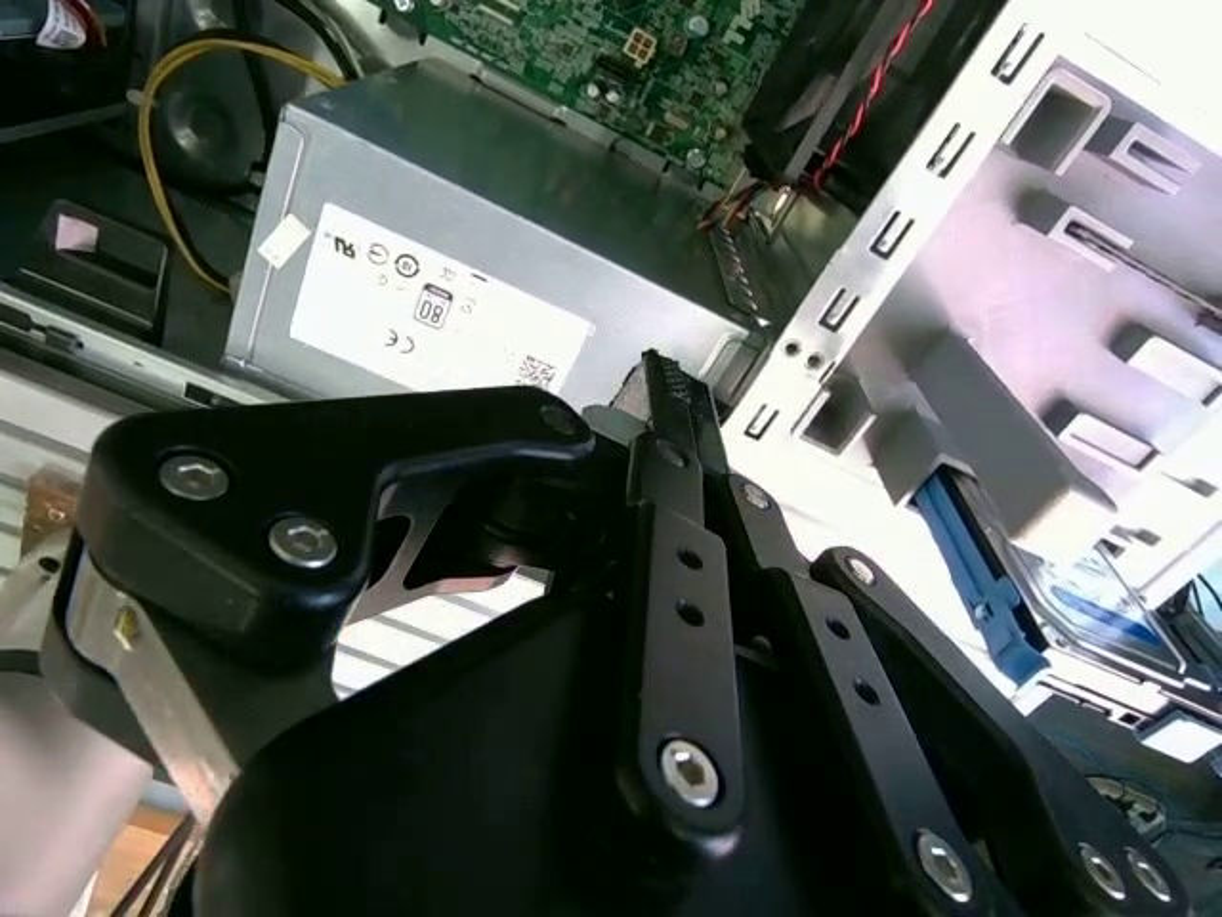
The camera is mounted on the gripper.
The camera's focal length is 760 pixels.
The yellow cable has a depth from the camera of 10.7 in.
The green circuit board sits 12.0 in from the camera.
